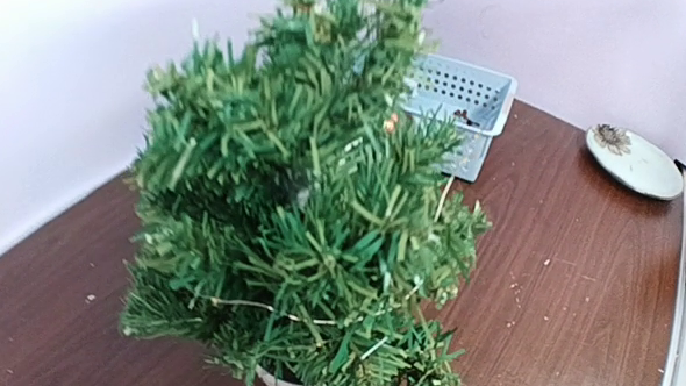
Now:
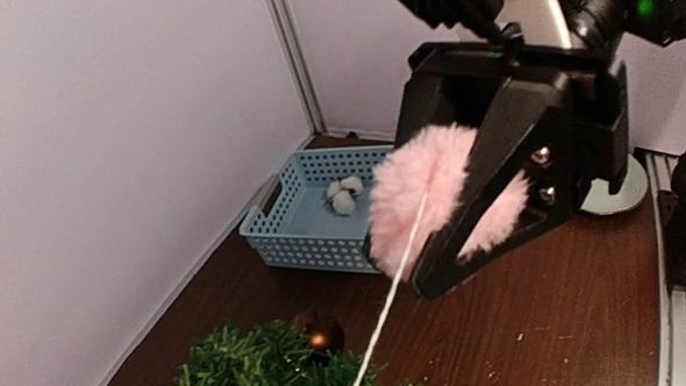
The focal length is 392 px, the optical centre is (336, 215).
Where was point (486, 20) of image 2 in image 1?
moved
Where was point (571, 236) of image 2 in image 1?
[606, 200]
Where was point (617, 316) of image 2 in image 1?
[639, 281]
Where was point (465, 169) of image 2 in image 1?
moved
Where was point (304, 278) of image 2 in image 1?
hidden
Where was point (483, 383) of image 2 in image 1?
[503, 290]
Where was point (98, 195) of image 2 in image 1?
out of view
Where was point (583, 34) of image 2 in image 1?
out of view
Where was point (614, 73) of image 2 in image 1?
moved
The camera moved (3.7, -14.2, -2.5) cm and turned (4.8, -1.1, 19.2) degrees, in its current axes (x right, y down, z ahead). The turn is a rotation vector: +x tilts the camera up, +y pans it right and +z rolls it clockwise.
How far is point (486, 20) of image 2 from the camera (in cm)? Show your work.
Same point in image 1: it moved, so can't triangulate
Depth by eye ≈ 10.9 cm
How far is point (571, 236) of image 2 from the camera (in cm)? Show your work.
Same point in image 1: (606, 200)
Lens distortion: too large to triangulate
Depth by eye ≈ 50.0 cm
